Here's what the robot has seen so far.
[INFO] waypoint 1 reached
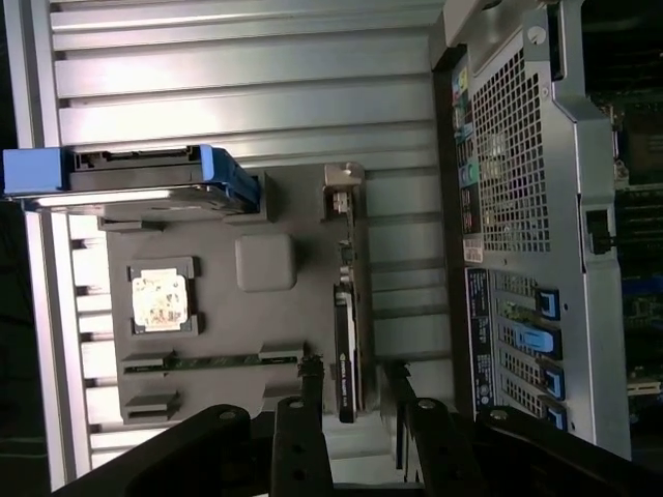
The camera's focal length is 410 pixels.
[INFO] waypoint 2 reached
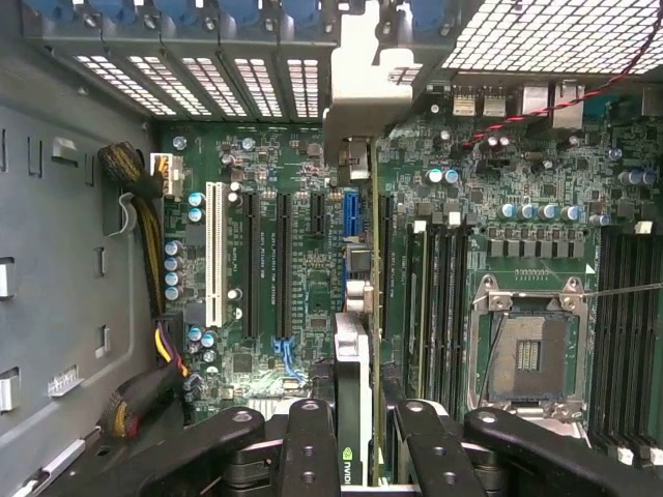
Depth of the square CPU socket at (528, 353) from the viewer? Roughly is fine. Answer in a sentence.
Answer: The square CPU socket at (528, 353) has a depth from the camera of 26 cm.
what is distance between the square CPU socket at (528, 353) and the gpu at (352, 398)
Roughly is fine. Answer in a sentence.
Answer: From the square CPU socket at (528, 353) to the gpu at (352, 398) it is 18 cm.
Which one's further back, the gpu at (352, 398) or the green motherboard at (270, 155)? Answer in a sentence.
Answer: Of the gpu at (352, 398) and the green motherboard at (270, 155), the one sitting further away is the green motherboard.
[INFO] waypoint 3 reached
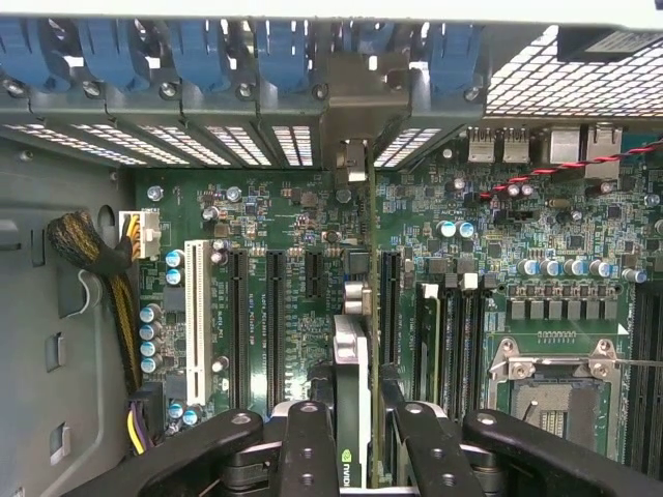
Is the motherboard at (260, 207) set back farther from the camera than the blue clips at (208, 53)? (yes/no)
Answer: yes
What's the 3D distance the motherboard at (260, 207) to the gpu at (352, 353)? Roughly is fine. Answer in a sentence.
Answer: A straight line from the motherboard at (260, 207) to the gpu at (352, 353) would be 11 cm long.
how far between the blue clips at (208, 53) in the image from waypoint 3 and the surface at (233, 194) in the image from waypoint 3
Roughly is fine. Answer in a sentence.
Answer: The blue clips at (208, 53) in the image from waypoint 3 and the surface at (233, 194) in the image from waypoint 3 sit about 13 cm from each other.
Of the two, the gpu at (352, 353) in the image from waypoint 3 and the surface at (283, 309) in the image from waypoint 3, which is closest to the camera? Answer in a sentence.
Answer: Of the gpu at (352, 353) in the image from waypoint 3 and the surface at (283, 309) in the image from waypoint 3, the lower depth value goes to the gpu at (352, 353) in the image from waypoint 3.
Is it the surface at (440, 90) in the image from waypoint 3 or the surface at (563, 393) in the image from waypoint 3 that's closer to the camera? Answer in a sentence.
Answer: Between the surface at (563, 393) in the image from waypoint 3 and the surface at (440, 90) in the image from waypoint 3, the nearer to the camera turns out to be the surface at (440, 90) in the image from waypoint 3.
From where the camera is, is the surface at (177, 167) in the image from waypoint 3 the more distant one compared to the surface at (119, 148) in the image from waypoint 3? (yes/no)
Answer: yes
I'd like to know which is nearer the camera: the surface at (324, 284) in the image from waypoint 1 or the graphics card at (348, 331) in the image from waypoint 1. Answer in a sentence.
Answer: From the camera's viewpoint, the closer of the surface at (324, 284) in the image from waypoint 1 and the graphics card at (348, 331) in the image from waypoint 1 is the graphics card at (348, 331) in the image from waypoint 1.
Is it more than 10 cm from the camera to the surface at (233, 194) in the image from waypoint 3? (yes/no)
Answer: yes
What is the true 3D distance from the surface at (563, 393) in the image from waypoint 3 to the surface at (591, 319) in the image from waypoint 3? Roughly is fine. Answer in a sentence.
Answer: Between the surface at (563, 393) in the image from waypoint 3 and the surface at (591, 319) in the image from waypoint 3, the distance is 4 cm.
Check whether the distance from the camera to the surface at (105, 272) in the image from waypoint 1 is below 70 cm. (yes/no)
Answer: yes
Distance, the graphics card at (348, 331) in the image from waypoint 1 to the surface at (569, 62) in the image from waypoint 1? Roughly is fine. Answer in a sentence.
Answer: In the real scene, the graphics card at (348, 331) in the image from waypoint 1 and the surface at (569, 62) in the image from waypoint 1 are separated by 19 cm, point to point.
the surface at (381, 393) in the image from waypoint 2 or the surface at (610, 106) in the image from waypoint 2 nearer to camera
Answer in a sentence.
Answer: For the surface at (381, 393) in the image from waypoint 2 versus the surface at (610, 106) in the image from waypoint 2, closer to the camera is the surface at (381, 393) in the image from waypoint 2.
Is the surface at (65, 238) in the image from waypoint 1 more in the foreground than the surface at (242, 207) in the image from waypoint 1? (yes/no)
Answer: no
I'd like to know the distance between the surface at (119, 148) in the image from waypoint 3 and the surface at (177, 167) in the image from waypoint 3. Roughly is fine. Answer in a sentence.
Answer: Measured in 3D, the distance from the surface at (119, 148) in the image from waypoint 3 to the surface at (177, 167) in the image from waypoint 3 is 5 cm.
